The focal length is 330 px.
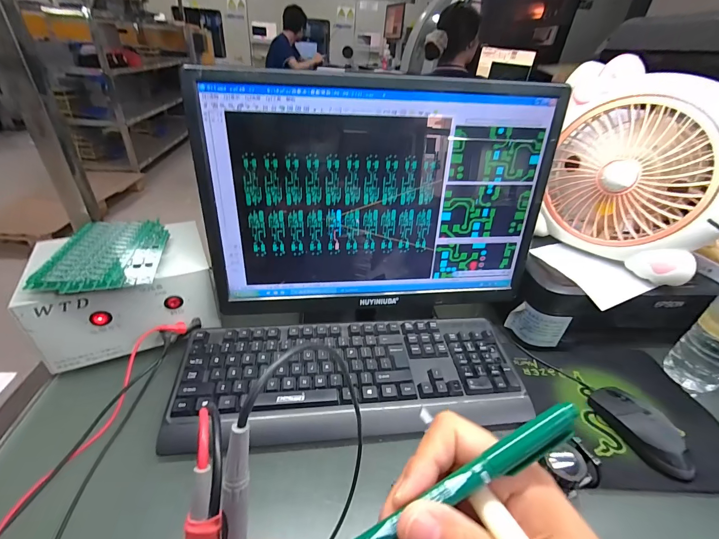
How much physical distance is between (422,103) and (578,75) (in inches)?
10.70

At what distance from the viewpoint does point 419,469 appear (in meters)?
0.15

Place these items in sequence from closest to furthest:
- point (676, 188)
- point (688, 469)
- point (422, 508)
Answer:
point (422, 508) < point (688, 469) < point (676, 188)

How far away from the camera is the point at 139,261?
0.41 meters

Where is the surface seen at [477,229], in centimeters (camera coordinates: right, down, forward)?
(16.2, -5.6, 46.2)

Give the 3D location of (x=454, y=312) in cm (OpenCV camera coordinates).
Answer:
(19.1, 8.7, 67.7)

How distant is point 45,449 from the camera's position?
37.4cm

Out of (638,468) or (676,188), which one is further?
(676,188)

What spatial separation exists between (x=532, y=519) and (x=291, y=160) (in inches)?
14.67

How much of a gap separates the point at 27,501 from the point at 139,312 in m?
0.20

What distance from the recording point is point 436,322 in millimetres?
505

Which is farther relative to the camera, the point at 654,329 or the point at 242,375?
the point at 654,329

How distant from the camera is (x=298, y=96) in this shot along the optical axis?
0.36 metres

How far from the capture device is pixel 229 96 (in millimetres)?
352

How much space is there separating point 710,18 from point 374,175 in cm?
212.1

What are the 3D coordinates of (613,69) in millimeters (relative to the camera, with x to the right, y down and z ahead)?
(335, -264, 441)

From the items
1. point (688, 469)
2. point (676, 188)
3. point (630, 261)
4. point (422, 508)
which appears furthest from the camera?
point (630, 261)

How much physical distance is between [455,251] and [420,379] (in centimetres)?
18.1

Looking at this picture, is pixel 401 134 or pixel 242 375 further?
pixel 401 134

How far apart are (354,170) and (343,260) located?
36.2 centimetres

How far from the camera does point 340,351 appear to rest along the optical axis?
17.61 inches

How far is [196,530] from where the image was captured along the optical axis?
13.3 cm

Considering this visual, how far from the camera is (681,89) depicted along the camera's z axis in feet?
1.37
